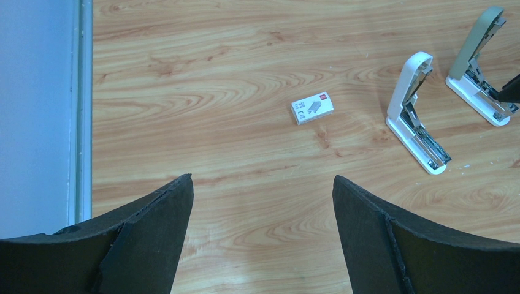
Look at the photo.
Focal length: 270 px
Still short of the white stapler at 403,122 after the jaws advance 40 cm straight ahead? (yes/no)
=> No
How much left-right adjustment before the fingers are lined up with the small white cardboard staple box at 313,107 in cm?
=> Right: 6.8 cm
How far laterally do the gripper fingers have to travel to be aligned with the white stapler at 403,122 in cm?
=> Right: 19.1 cm
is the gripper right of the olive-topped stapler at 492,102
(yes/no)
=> No
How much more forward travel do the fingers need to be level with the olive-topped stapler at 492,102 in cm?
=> 21.3 cm
